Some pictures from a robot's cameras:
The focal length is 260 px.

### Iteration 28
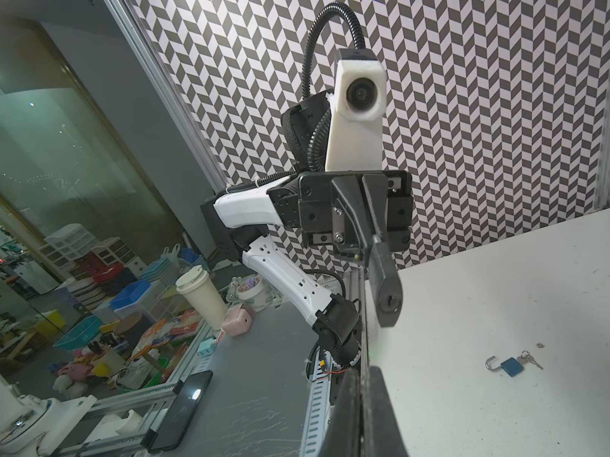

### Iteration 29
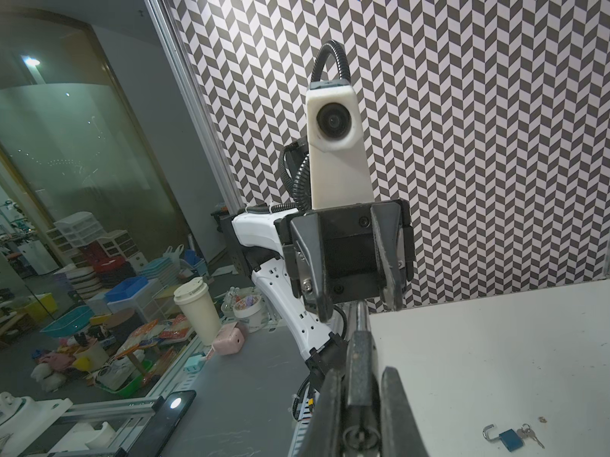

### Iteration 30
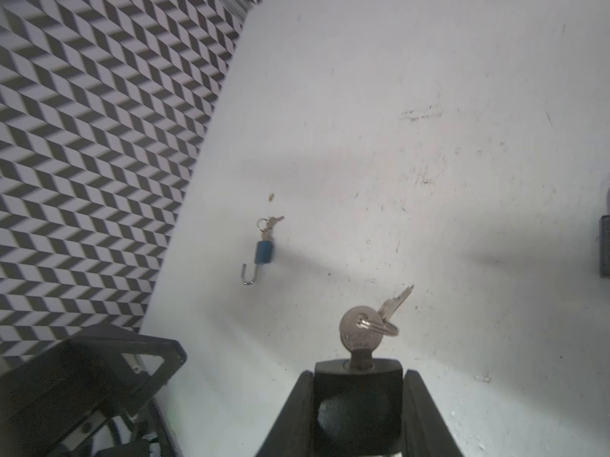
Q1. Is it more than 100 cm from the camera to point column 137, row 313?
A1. No

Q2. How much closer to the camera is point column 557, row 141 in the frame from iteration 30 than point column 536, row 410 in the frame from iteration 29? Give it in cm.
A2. 23.5

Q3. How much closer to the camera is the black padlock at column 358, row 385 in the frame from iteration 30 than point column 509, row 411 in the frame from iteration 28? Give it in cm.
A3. 25.1

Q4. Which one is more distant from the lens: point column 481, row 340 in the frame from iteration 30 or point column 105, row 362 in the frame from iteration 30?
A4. point column 105, row 362 in the frame from iteration 30

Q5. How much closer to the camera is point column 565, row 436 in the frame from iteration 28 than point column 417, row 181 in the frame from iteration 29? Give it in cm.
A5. 36.0

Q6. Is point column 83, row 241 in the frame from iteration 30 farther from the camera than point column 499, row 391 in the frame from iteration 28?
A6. Yes

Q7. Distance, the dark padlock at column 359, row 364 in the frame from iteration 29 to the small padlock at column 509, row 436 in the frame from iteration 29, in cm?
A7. 49.4

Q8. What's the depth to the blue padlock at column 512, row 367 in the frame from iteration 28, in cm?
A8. 36.8

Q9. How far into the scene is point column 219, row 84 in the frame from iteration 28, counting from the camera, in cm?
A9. 67.4

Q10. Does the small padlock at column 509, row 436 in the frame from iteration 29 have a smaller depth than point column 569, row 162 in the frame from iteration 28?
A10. Yes

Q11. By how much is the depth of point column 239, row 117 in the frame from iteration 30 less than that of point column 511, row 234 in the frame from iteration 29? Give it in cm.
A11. 11.1

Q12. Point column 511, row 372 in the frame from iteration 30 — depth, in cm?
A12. 11.5

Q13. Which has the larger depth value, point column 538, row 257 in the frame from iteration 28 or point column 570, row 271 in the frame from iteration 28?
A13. point column 538, row 257 in the frame from iteration 28

